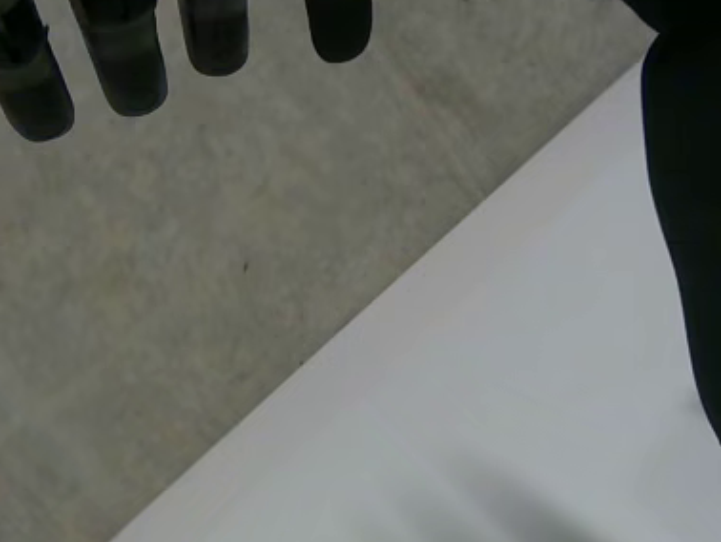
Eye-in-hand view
**Question:** How much distance separates the camera from point (144, 138) in cm? Return JSON.
**Answer:** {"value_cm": 63.2}

**Question:** How far would I have to move to get from point (39, 401) to point (374, 258) in a straight line in cm? Return JSON.
**Answer:** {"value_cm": 31.7}

**Question:** Distance of point (172, 79) from the lens in cm? Return JSON.
**Answer:** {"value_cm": 63.5}

**Question:** What is the distance between the camera and point (649, 470) in cm? Return JSON.
**Answer:** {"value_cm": 26.6}

**Question:** If you measured from the camera, would point (527, 470) or point (374, 258) be closer? Return JSON.
**Answer:** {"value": "point (527, 470)"}

**Question:** Camera-to-point (103, 499) range in cm? Return JSON.
**Answer:** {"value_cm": 64.5}

